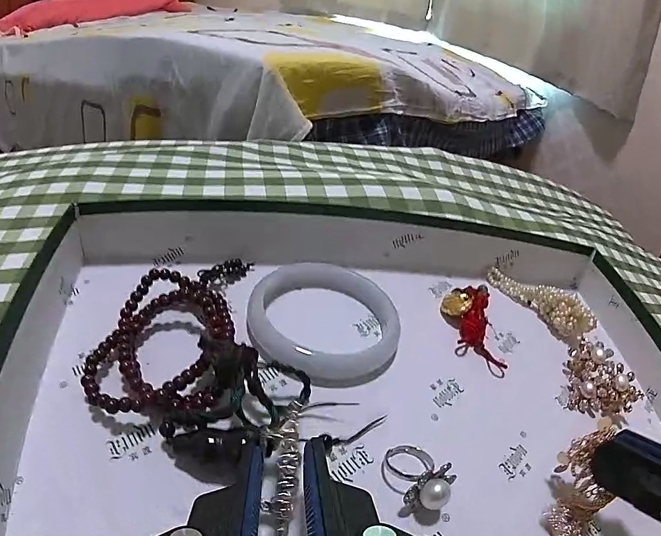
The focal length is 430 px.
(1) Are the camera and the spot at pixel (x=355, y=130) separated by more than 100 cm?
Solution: no
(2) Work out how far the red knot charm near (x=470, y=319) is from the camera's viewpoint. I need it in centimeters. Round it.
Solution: 21 cm
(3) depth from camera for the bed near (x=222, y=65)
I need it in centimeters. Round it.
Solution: 47 cm
